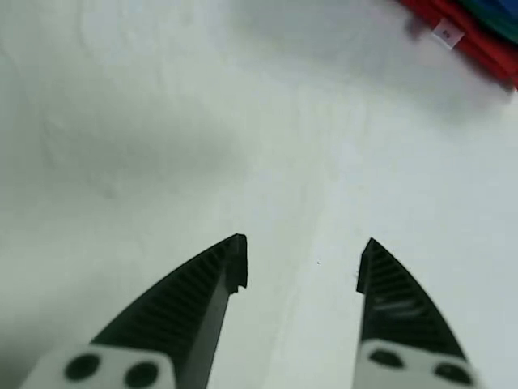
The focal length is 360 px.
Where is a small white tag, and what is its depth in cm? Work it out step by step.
Location: (447, 34)
Opposite edges: (436, 25), (457, 42)
Size in pixels = √((457 − 436)² + (42 − 25)²) = 27 px
True size ≈ 1.5 cm
Depth = focal length × true size ÷ size in pixels = 360 × 1.5 ÷ 27 = 20.0 cm
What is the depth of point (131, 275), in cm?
17.5
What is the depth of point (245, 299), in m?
0.189
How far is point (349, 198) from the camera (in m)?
0.202
